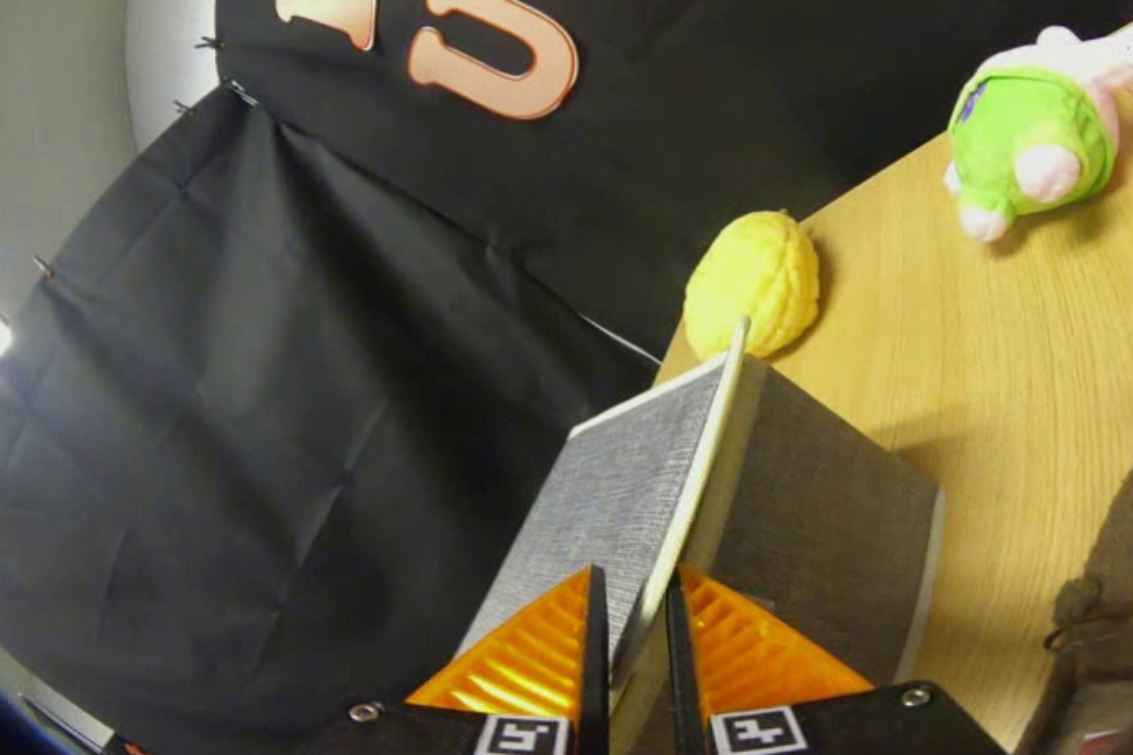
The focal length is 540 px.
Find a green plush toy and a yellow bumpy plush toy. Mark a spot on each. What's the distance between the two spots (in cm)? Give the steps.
Green plush toy: pixel (1037, 129), depth ≈ 22.6 cm
Yellow bumpy plush toy: pixel (757, 270), depth ≈ 48.5 cm
Difference in the image plane ≈ 13.8 cm
Depth difference = 48.5 - 22.6 = 25.9 cm
Distance = √(difference in the image plane² + depth difference²) = √(13.8² + 25.9²) = 29.3 cm
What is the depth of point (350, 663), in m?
0.799
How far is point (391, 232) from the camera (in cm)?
101.2
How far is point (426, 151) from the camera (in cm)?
92.9
